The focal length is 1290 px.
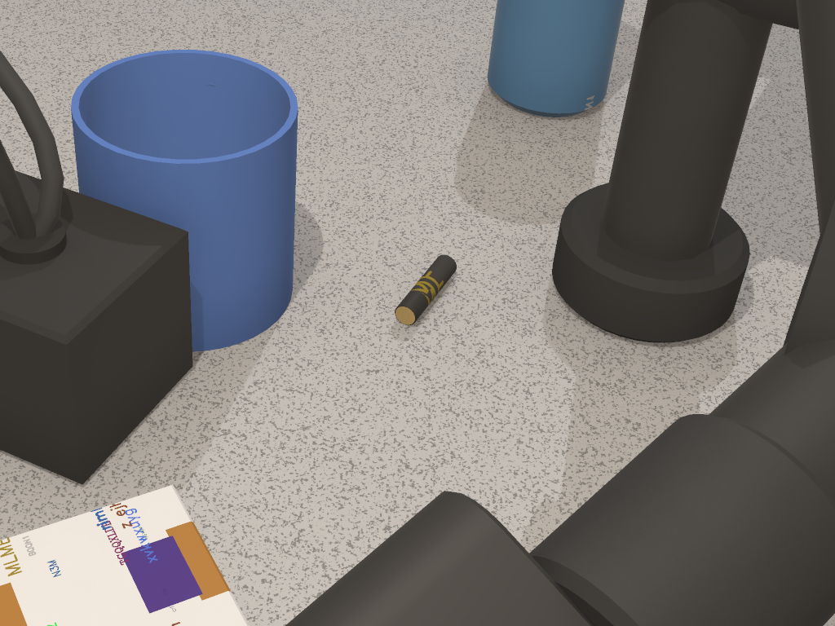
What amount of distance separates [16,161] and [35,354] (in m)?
0.226

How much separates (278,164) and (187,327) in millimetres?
75

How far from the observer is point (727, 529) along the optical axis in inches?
11.32

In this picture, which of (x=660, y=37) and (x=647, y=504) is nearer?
(x=647, y=504)

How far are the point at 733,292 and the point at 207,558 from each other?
0.984 ft

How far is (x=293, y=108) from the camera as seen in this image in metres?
0.521

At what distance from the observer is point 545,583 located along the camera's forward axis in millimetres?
288

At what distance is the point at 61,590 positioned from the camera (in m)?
0.345

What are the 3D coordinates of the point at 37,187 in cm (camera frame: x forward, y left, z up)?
(50.0, 14.7, 4.8)

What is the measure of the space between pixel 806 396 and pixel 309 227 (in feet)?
1.127

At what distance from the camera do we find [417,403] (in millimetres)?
529

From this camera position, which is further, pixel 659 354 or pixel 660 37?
pixel 659 354

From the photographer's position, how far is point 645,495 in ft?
0.976

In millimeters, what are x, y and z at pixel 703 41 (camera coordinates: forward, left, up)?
(496, -110, 104)

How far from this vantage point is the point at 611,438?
52.3 centimetres

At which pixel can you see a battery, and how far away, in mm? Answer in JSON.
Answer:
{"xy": [426, 290], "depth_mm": 571}

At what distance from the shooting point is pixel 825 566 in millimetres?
293

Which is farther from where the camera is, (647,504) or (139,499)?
(139,499)
